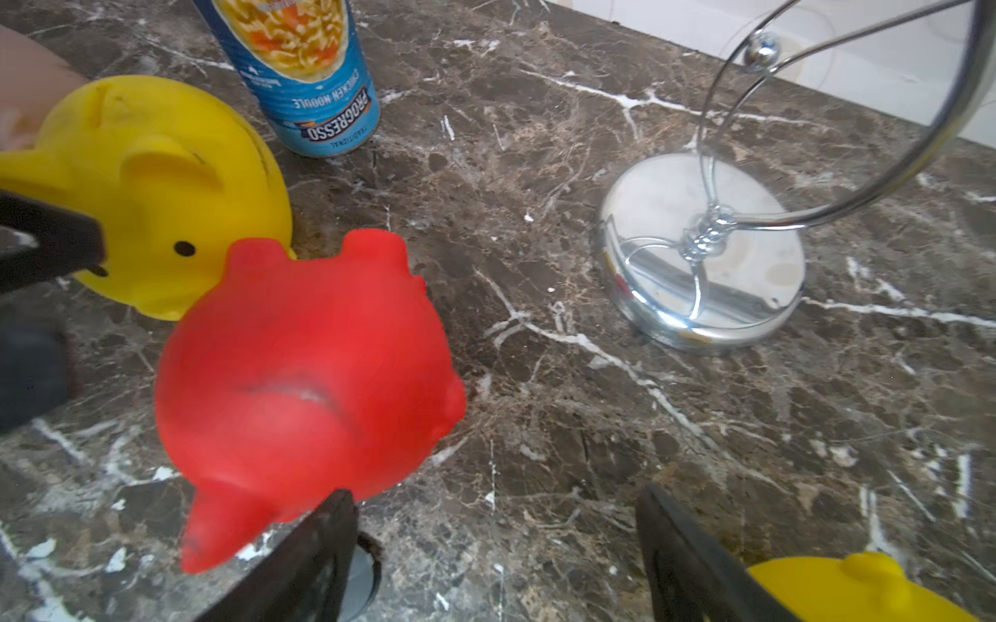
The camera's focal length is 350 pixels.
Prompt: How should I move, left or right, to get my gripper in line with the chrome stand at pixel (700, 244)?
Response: Right.

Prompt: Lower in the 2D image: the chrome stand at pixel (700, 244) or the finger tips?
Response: The finger tips.

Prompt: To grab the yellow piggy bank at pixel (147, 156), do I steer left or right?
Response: Left.

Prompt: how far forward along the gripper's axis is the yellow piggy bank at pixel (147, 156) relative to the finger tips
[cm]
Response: 8.5 centimeters.

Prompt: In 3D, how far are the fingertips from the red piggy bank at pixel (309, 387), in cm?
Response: 7.4 centimeters.

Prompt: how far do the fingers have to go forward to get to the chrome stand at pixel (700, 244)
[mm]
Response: 165 millimeters.

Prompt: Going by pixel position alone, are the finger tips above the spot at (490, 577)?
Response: Yes.

